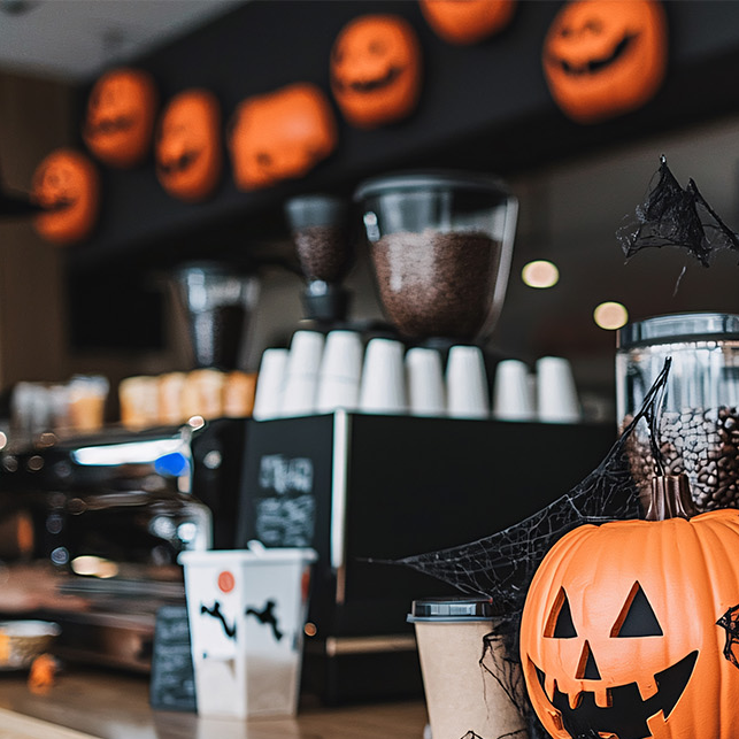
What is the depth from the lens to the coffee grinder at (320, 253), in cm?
159.5
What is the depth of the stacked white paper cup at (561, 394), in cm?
151.5
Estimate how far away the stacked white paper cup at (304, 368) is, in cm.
150.1
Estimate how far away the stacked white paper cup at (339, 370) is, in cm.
146.0
